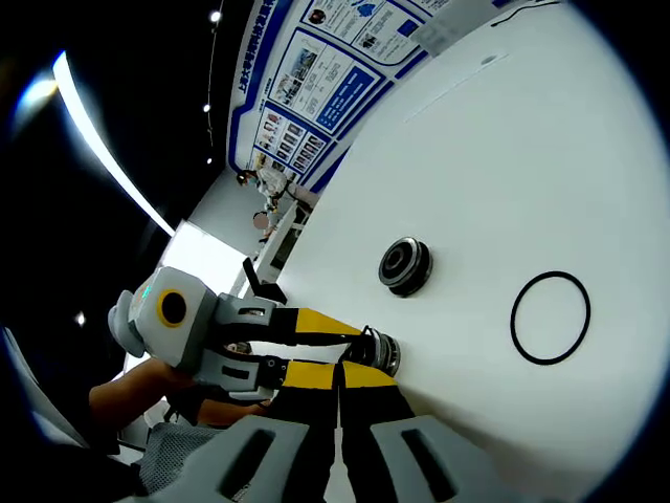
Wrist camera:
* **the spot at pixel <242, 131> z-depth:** 110.8 inches.
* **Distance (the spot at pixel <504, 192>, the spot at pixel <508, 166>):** 1.1 inches.
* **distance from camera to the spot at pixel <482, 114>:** 6.7 inches.
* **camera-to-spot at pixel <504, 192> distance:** 4.6 inches.
